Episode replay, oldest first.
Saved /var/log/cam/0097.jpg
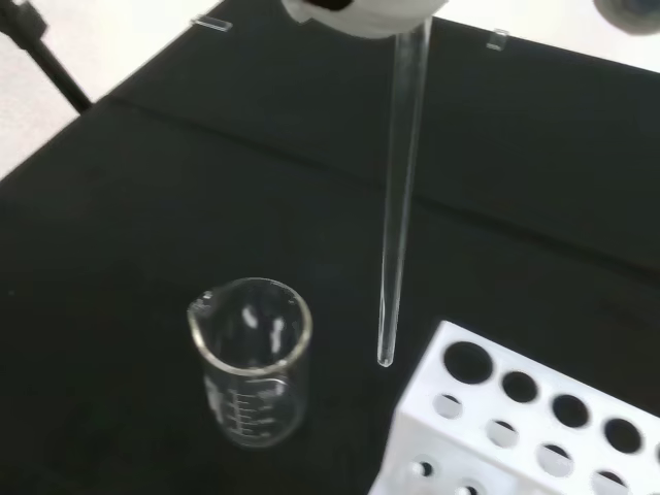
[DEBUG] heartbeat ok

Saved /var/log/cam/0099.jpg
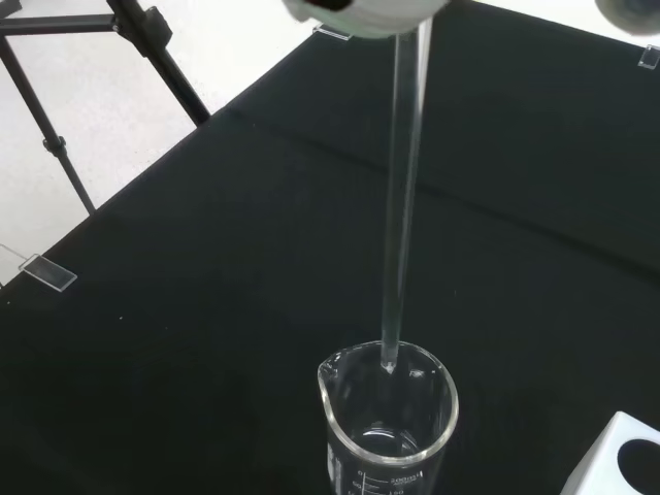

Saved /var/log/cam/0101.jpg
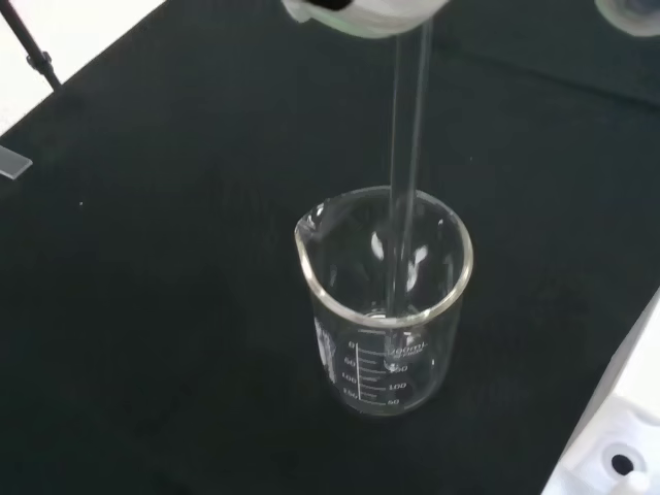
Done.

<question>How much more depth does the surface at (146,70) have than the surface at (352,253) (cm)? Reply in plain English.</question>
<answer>The additional distance from the camera to the surface at (146,70), beyond the surface at (352,253), is 20.2 cm.</answer>
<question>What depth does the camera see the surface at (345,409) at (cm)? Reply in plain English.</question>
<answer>The photo places the surface at (345,409) at a depth of 31.1 cm.</answer>
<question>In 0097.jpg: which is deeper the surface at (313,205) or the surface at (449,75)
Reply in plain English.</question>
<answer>Depth comparison of the surface at (313,205) and the surface at (449,75): the farther is the surface at (449,75).</answer>
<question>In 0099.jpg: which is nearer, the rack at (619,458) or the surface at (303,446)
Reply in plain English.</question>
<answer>Checking the rack at (619,458) against the surface at (303,446), the one with less depth is the rack at (619,458).</answer>
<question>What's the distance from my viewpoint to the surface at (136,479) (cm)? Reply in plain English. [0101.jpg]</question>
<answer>The z-distance from the camera to the surface at (136,479) is 29.6 cm.</answer>
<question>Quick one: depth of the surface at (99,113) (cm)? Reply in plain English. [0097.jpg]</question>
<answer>The surface at (99,113) lies at roughly 64.8 cm from the camera.</answer>
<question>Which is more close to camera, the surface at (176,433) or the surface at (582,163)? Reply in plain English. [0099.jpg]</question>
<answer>When the surface at (176,433) and the surface at (582,163) are compared by distance to the camera, the closer is the surface at (176,433).</answer>
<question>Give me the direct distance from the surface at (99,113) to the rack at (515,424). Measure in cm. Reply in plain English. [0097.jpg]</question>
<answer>The distance from the surface at (99,113) to the rack at (515,424) is 51.1 cm.</answer>
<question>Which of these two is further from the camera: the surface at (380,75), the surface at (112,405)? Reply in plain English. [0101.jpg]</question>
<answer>Of the surface at (380,75) and the surface at (112,405), the more distant from the viewpoint is the surface at (380,75).</answer>
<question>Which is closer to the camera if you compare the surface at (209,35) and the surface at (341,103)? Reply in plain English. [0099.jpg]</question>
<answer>Between the surface at (341,103) and the surface at (209,35), the nearer to the camera turns out to be the surface at (341,103).</answer>
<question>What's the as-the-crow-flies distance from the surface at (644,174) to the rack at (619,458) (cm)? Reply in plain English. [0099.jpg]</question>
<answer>The direct distance between the surface at (644,174) and the rack at (619,458) works out to 35.2 cm.</answer>
